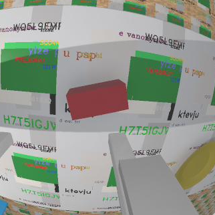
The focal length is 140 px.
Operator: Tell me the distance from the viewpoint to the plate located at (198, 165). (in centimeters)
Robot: The camera is separated from the plate located at (198, 165) by 36.1 centimeters.
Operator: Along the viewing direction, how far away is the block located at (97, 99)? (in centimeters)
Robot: The range from the camera to the block located at (97, 99) is 19.7 centimeters.
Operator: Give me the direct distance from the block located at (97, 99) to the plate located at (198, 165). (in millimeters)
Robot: distance from the block located at (97, 99) to the plate located at (198, 165) is roughly 402 millimeters
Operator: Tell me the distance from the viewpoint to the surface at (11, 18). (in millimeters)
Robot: Along the camera's viewing axis, the surface at (11, 18) is 168 millimeters out.
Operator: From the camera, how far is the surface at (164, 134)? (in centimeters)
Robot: The range from the camera to the surface at (164, 134) is 29.3 centimeters.
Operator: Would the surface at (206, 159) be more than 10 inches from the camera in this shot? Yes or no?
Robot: yes
